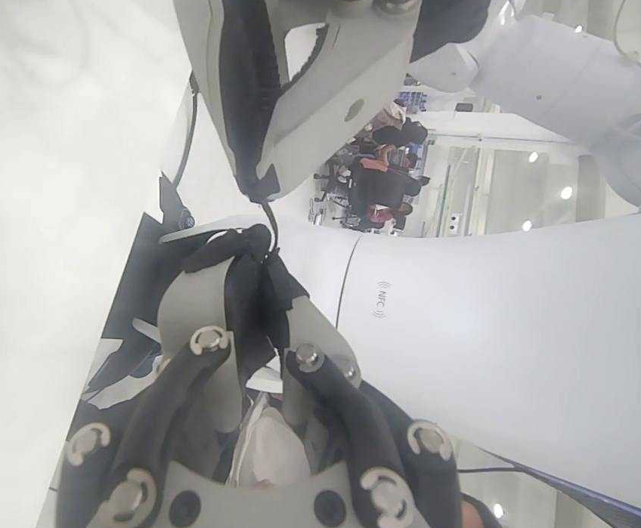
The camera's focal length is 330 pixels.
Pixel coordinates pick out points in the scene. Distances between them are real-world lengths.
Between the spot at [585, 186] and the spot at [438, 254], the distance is 4.822 m.
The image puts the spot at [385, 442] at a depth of 0.072 m.
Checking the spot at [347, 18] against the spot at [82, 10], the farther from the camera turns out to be the spot at [82, 10].
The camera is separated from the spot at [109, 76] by 0.268 m.
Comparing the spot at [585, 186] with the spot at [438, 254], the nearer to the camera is the spot at [438, 254].
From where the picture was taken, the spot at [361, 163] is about 3.735 m away.
